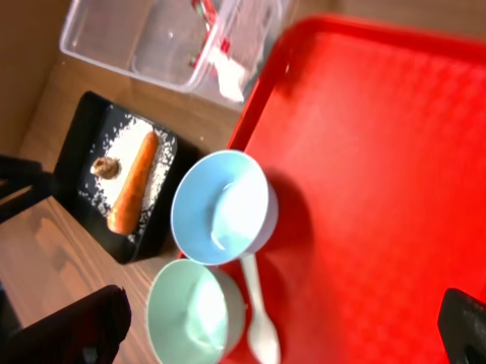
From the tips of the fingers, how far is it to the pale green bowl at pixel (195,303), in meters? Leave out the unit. 0.335
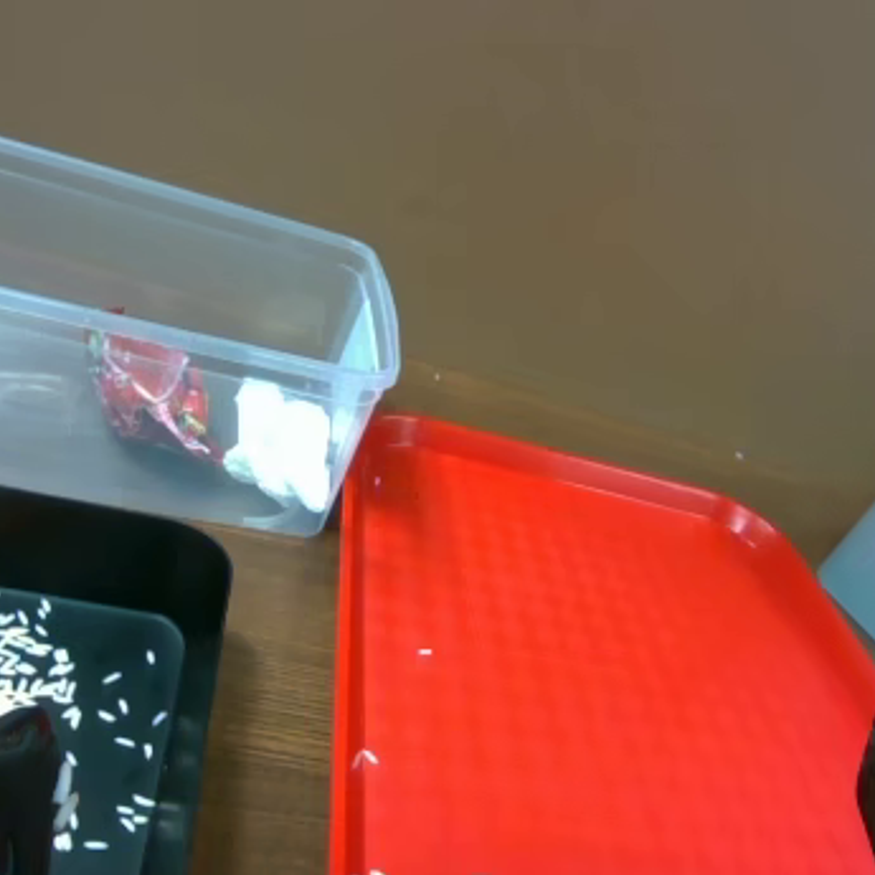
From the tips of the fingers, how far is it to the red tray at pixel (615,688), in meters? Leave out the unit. 0.303
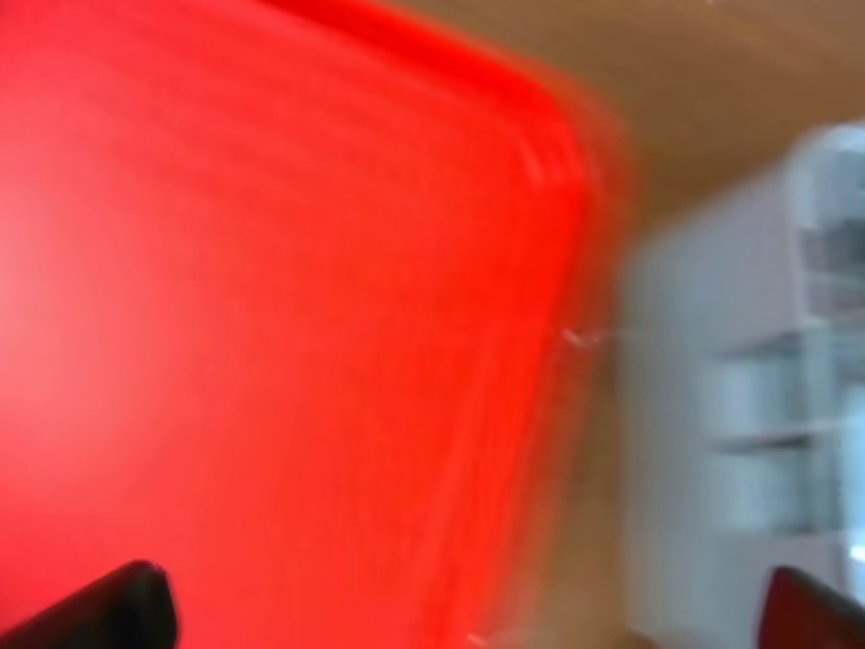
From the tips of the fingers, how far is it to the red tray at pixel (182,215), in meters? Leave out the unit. 0.215
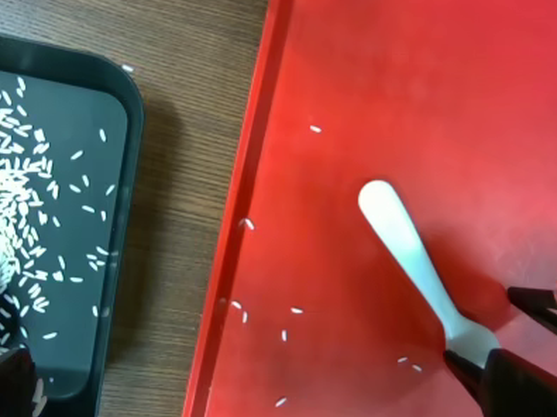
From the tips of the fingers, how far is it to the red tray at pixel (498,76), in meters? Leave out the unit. 0.257
